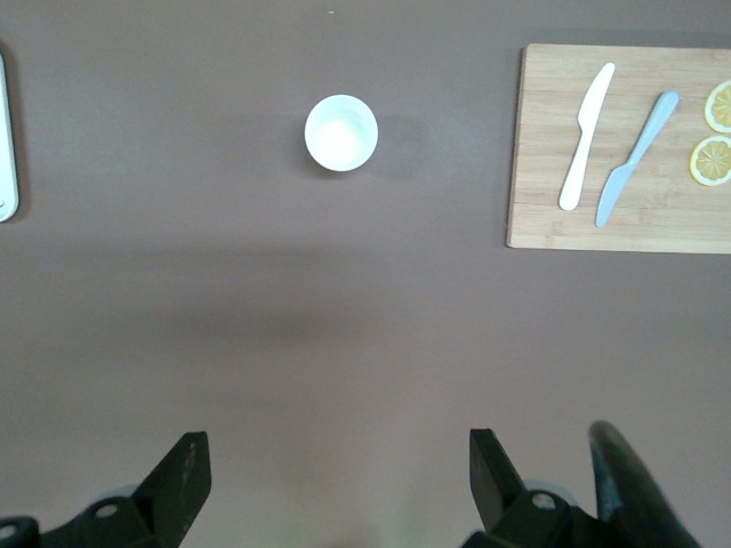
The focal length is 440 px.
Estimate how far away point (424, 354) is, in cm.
59.0
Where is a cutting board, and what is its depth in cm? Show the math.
Pixel: (666, 211)
Endpoints: (618, 249), (624, 47)
Apparent span = sqrt((624 - 618)**2 + (249 - 47)**2) = 202 px
Real span ~ 23.6 cm
Distance from the camera = focal length * real span / apparent span = 440 * 23.6 / 202 = 51.4 cm
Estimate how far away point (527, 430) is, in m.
0.61
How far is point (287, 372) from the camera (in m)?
0.59
